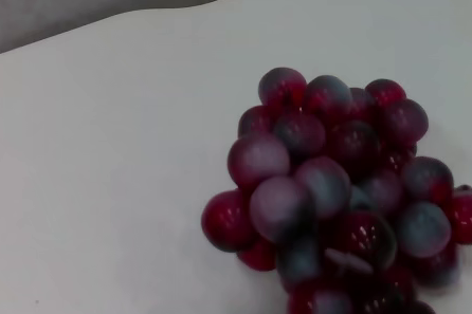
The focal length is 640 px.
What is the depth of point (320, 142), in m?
0.216
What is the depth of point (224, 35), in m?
0.375
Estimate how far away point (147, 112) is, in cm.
33.4
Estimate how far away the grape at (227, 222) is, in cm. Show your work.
True span ≈ 1.6 cm
Edge pixels: (203, 230), (248, 216)
Span in pixels = √((248 − 203)² + (230 − 216)²) = 47 px
Depth = focal length × true span ÷ span in pixels = 640 × 1.6 ÷ 47 = 21.8 cm
